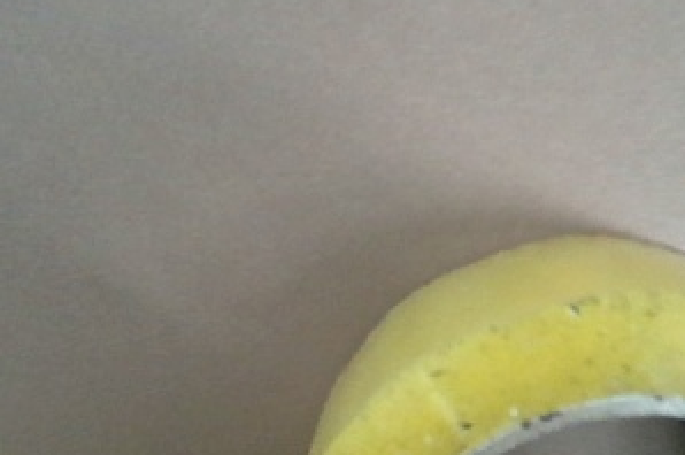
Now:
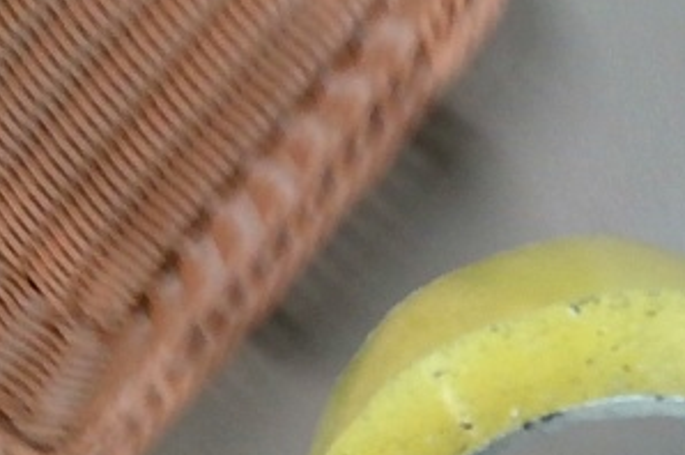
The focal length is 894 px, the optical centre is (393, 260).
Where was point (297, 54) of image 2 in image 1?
out of view
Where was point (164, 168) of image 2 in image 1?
out of view
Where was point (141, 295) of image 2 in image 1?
out of view
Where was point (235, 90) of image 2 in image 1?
out of view
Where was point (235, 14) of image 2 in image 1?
out of view
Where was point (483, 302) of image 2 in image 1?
moved
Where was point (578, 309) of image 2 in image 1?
moved
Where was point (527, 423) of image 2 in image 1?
moved
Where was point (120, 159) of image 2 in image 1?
out of view
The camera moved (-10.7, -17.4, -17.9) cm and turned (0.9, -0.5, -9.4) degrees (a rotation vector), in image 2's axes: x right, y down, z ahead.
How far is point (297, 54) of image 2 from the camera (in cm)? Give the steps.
Match in image 1: out of view, so can't triangulate
Depth ≈ 31.2 cm
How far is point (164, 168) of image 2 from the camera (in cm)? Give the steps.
Match in image 1: out of view, so can't triangulate
Depth ≈ 32.4 cm
